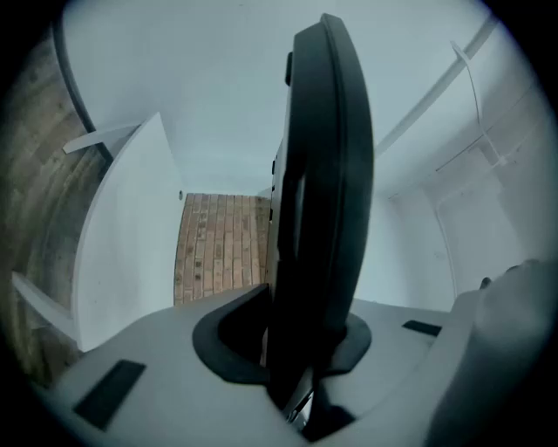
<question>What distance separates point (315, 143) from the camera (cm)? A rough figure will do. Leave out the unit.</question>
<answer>4</answer>
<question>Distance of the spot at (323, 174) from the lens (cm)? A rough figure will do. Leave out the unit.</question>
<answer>4</answer>
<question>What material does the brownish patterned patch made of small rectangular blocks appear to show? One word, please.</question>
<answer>Brick</answer>
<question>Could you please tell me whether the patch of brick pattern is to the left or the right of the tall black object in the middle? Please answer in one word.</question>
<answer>Left</answer>
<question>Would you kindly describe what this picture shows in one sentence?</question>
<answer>A fisheye view from a gripper shows a tall, dark, upright object in the centre, with pale surfaces around it, a patch of brick pattern behind it and a wood-look surface at the left edge.</answer>
